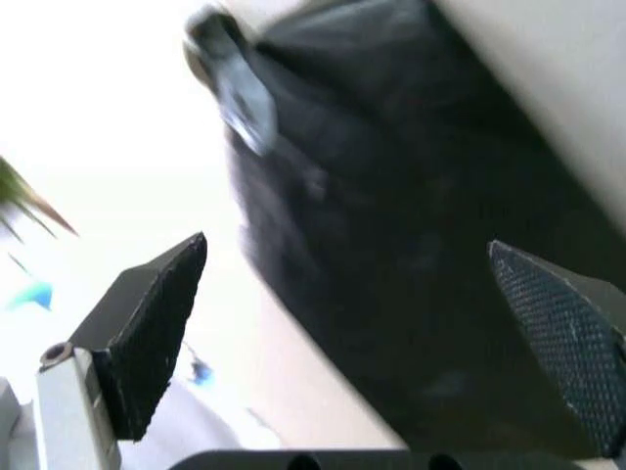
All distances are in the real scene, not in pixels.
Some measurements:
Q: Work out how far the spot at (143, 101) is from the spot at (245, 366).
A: The distance is about 41.7 cm.
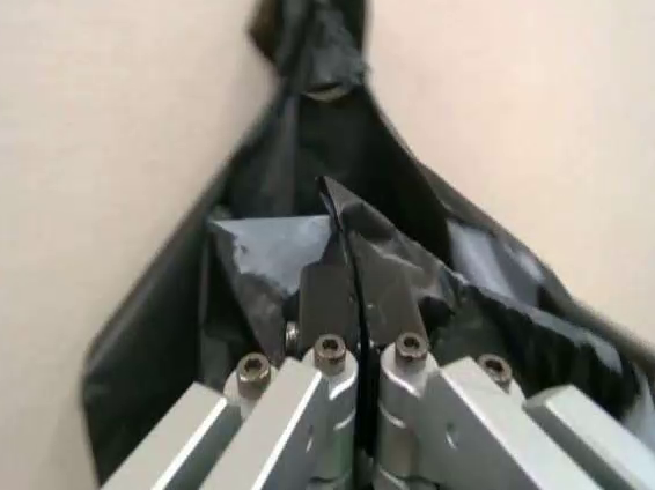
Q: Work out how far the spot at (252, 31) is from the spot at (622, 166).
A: The distance is about 44.5 cm.
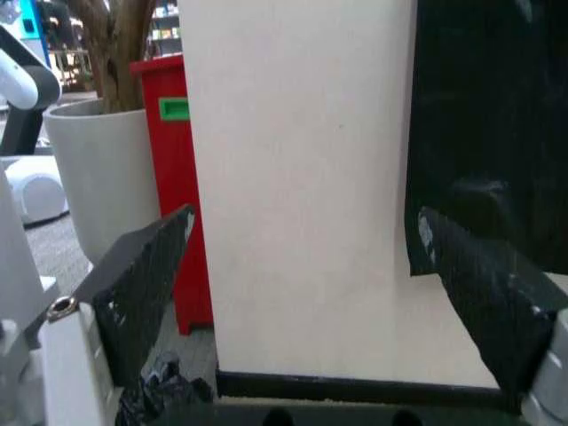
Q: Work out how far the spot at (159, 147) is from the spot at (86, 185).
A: The distance is about 25.1 cm.
